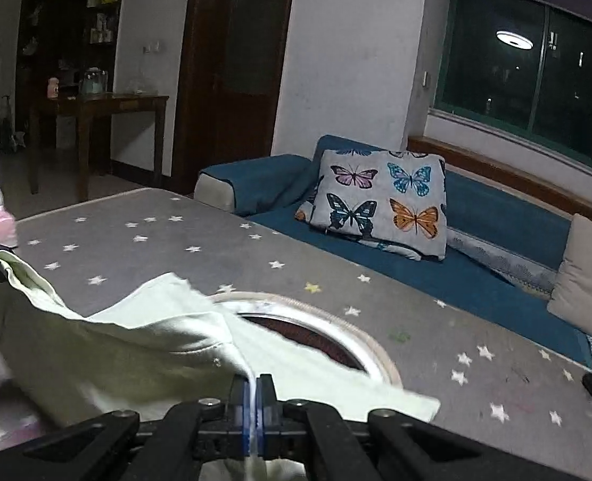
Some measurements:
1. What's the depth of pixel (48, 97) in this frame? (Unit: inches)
90.9
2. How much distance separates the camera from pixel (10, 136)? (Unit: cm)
380.9
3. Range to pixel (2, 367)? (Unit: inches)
12.3
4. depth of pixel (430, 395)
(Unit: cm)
41.0
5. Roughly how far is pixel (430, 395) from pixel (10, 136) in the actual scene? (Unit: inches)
204.5
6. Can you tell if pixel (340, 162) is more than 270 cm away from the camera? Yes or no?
no
